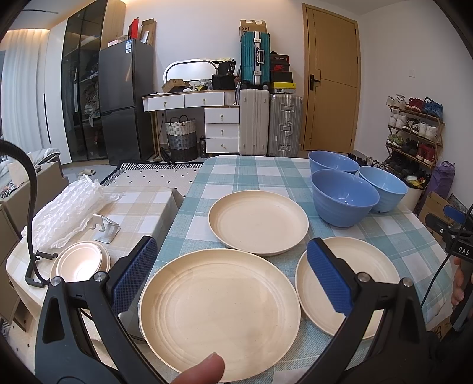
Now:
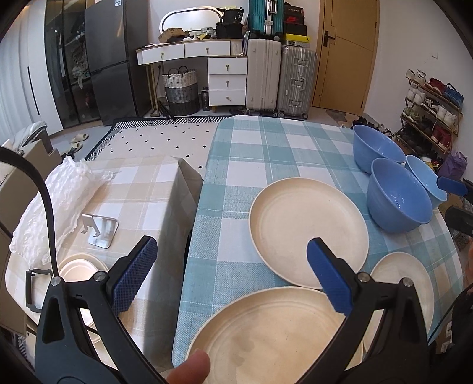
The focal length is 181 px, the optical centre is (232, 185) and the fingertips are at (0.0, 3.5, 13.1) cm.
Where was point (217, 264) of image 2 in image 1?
[184, 240]
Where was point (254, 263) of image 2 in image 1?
[211, 241]
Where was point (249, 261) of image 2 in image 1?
[207, 240]
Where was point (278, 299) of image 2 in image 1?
[222, 258]
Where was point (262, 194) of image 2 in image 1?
[222, 200]
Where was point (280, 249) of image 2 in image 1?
[233, 235]
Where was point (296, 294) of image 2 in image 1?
[236, 256]
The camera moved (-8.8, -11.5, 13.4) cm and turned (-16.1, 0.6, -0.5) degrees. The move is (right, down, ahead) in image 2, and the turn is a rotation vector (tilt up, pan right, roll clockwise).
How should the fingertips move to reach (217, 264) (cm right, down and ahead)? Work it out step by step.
Match in image 1: (184, 240)
Lens distortion: small
Without the rotation = (184, 240) rotated by (16.1, -0.6, 0.5) degrees = (184, 187)
Parallax in y = 187 - 264 = -77 px
Pixels from centre = 187 - 185 = 2 px
Depth = (focal length · move down - pixels from centre · move ahead) / parallax = (181 · (-11.5) - 2 · 13.4) / (-77) = (-2081.5 - 26.8) / (-77) = -2108.3 / (-77) = 27.4 cm
Right of the camera ≈ -2.5 cm
Down from the camera ≈ 12.8 cm
From the fingertips = (right, down, depth) - fingertips = (-2.5, 12.8, 27.4) - (0.0, 3.5, 13.1) = (-2.5, 9.3, 14.3) cm
Between the fingers? no
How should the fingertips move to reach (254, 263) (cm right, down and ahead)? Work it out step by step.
Match in image 1: (211, 241)
Lens distortion: small
Without the rotation = (211, 241) rotated by (16.1, -0.6, 0.5) degrees = (210, 188)
Parallax in y = 188 - 263 = -75 px
Pixels from centre = 188 - 185 = 3 px
Depth = (focal length · move down - pixels from centre · move ahead) / parallax = (181 · (-11.5) - 3 · 13.4) / (-75) = (-2081.5 - 40.2) / (-75) = -2121.7 / (-75) = 28.3 cm
Right of the camera ≈ 3.8 cm
Down from the camera ≈ 13.1 cm
From the fingertips = (right, down, depth) - fingertips = (3.8, 13.1, 28.3) - (0.0, 3.5, 13.1) = (3.8, 9.6, 15.2) cm
Between the fingers? no
